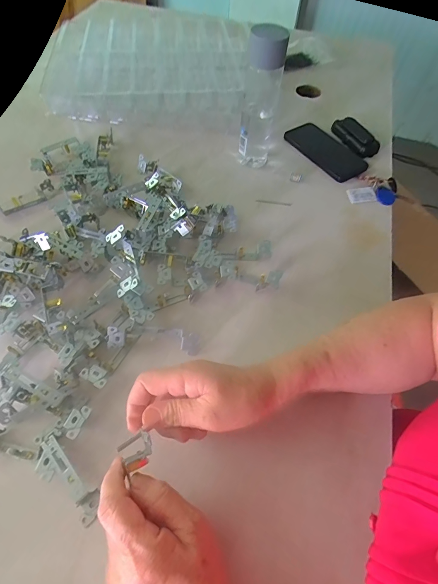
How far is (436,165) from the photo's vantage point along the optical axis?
2115 mm

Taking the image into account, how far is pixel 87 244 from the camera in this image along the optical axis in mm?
470

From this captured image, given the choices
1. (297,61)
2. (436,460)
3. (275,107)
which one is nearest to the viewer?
(436,460)

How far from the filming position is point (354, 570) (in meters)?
0.301

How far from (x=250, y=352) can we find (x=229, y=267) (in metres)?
0.123

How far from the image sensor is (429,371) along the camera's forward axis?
1.130 feet

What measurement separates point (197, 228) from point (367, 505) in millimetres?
405

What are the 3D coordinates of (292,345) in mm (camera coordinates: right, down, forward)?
(89, 65, 383)

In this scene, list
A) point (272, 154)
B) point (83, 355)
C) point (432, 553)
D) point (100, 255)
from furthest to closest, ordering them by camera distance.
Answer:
point (272, 154)
point (100, 255)
point (83, 355)
point (432, 553)

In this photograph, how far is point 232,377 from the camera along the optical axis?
11.54 inches

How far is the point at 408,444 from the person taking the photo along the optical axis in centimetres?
25.1

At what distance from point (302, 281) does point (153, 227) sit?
234mm

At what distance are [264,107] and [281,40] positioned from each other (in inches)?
4.74

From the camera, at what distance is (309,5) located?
56.95 inches

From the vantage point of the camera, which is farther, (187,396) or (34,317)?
(34,317)

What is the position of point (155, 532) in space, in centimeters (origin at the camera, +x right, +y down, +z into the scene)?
(-4.7, 17.7, 23.3)

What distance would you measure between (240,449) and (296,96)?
781 millimetres

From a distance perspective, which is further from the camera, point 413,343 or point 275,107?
point 275,107

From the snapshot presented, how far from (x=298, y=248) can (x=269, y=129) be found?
239 millimetres

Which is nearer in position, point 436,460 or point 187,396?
point 436,460

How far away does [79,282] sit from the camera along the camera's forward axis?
43.7cm

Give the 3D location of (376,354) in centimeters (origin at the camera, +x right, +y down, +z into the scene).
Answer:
(16.7, 6.6, 33.4)

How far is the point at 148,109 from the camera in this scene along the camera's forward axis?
0.609 metres
